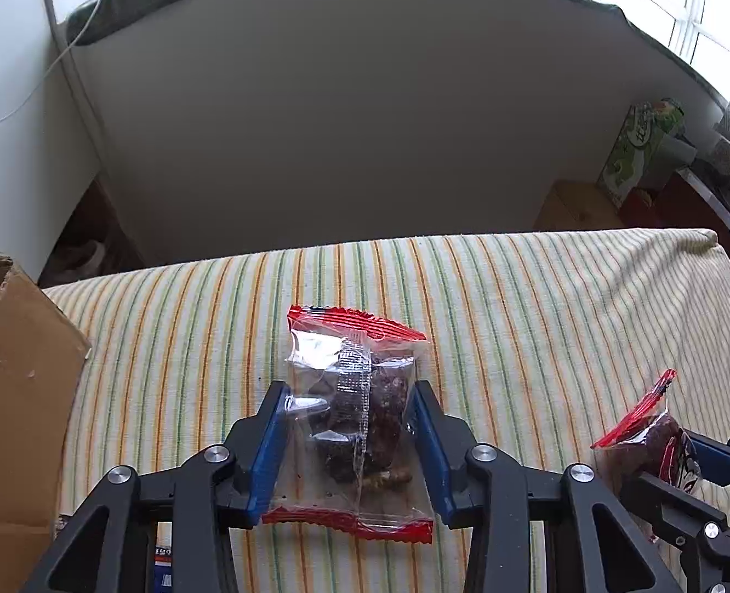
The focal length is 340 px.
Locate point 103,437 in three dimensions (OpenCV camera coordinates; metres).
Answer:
(-0.113, 0.061, 0.104)

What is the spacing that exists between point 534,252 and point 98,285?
0.817ft

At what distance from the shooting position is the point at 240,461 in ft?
0.236

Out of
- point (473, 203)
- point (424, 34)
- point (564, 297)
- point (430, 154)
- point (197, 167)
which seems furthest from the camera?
point (473, 203)

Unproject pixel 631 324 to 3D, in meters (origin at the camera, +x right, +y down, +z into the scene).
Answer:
(0.151, 0.015, 0.147)

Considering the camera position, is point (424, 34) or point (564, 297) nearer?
point (564, 297)

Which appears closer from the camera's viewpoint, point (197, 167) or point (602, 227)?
point (197, 167)

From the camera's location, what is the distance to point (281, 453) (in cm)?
9.0

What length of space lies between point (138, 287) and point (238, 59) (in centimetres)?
43.2

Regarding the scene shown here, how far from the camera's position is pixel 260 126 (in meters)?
0.492

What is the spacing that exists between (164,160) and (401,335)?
59.5cm

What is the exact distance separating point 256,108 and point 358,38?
0.642ft

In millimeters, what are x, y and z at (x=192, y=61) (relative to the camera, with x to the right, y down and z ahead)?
(-256, -361, 371)

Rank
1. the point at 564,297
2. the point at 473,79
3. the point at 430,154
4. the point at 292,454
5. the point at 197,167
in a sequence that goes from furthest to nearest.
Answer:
the point at 430,154 → the point at 197,167 → the point at 473,79 → the point at 564,297 → the point at 292,454

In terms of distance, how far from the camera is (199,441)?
11.0 cm

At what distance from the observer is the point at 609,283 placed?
16.1 cm

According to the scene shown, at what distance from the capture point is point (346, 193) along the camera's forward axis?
0.638 m

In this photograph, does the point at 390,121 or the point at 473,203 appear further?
the point at 473,203

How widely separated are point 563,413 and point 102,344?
216 millimetres

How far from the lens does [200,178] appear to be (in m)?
0.549

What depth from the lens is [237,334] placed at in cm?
13.7

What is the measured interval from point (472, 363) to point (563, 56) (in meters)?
0.632

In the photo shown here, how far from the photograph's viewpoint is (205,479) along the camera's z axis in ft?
0.206
